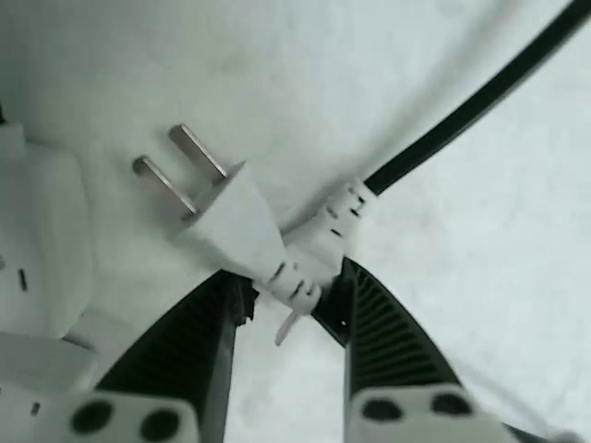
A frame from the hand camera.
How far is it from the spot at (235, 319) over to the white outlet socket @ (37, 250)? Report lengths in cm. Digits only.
5.1

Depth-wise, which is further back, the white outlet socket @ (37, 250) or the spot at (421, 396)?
white outlet socket @ (37, 250)

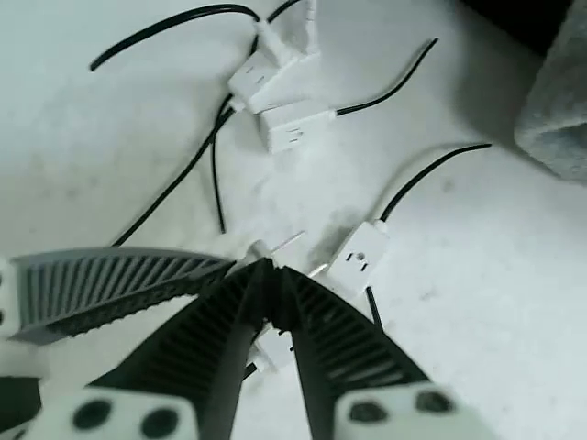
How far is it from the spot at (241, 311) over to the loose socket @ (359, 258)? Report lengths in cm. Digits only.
19.5

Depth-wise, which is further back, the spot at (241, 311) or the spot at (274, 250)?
spot at (274, 250)

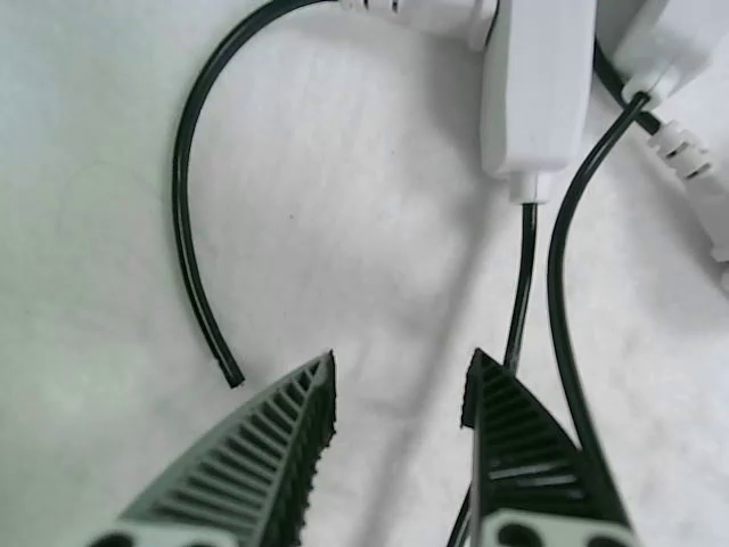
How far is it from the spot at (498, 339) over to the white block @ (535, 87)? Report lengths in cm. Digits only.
6.9

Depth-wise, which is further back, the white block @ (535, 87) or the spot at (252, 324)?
spot at (252, 324)

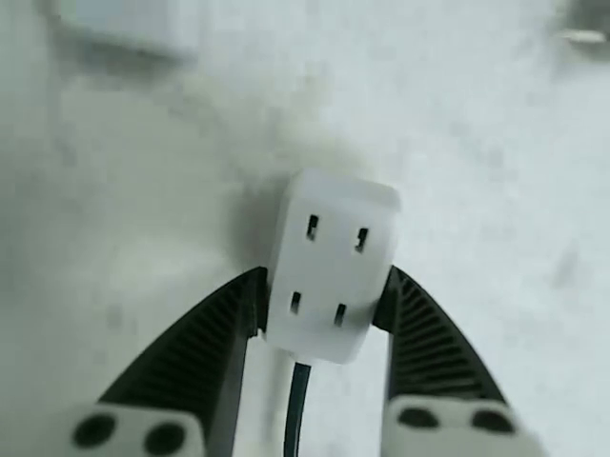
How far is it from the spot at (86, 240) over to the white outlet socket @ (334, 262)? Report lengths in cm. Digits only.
9.3

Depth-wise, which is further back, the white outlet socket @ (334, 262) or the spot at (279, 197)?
spot at (279, 197)

